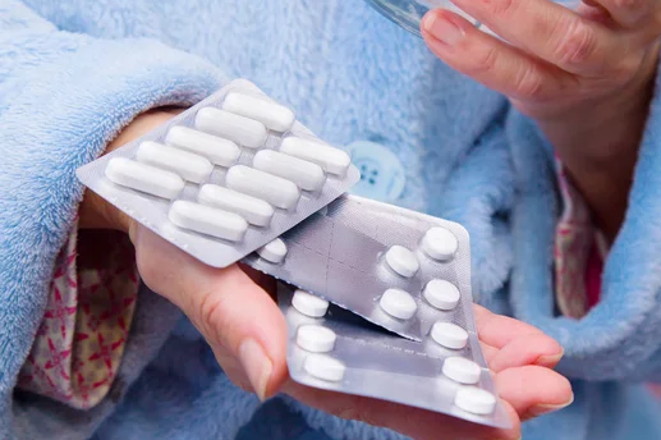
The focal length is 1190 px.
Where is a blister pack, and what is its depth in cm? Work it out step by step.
Pixel: (223, 174)
Opposite edges: (85, 184), (350, 161)
Span in pixels = sqrt((350 - 85)**2 + (184 - 161)**2) = 266 px
True span ~ 7.2 cm
Distance = focal length * true span / span in pixels = 1190 * 7.2 / 266 = 32.2 cm
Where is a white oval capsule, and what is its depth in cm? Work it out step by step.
Pixel: (207, 220)
Opposite edges: (170, 210), (246, 230)
Span in pixels = sqrt((246 - 170)**2 + (230 - 210)**2) = 79 px
True span ~ 2.0 cm
Distance = focal length * true span / span in pixels = 1190 * 2.0 / 79 = 30.1 cm
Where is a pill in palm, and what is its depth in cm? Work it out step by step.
Pixel: (145, 178)
Opposite edges: (106, 166), (183, 188)
Span in pixels = sqrt((183 - 106)**2 + (188 - 166)**2) = 80 px
True span ~ 2.1 cm
Distance = focal length * true span / span in pixels = 1190 * 2.1 / 80 = 31.2 cm
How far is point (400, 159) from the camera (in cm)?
40.2
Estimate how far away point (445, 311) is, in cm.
33.1
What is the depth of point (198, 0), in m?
0.414
